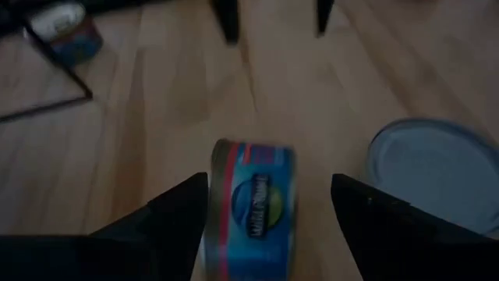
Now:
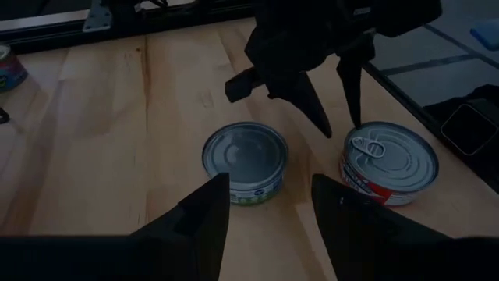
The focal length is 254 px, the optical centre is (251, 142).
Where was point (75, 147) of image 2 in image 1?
[171, 136]
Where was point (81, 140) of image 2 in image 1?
[177, 127]
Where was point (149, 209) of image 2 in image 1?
hidden
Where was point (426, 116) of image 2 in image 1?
out of view
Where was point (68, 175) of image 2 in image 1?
[170, 175]
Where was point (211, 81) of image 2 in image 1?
[328, 48]
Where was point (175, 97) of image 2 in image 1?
[284, 71]
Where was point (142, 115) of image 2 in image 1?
[246, 96]
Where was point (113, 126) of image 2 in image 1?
[212, 109]
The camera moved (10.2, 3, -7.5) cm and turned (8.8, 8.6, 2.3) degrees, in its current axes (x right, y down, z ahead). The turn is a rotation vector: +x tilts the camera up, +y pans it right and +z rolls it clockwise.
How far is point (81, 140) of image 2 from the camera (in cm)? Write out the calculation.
Match in image 1: (177, 127)
Lens distortion: small
With the camera's turn undone = (177, 127) rotated by (-8.8, -8.6, -2.3) degrees = (133, 170)
Disparity in x = 133 - 81 = 52 px
Pixels from centre = 133 - 251 = -118 px
Depth = (focal length * move right - pixels from centre * move ahead) / disparity = (254 * 10.2 - (-118) * (-7.5)) / 52 = (2590.8 - 885) / 52 = 1705.8 / 52 = 32.8 cm
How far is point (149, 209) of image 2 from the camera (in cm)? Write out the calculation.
Match in image 1: hidden, so can't triangulate
Depth by eye ≈ 25.3 cm
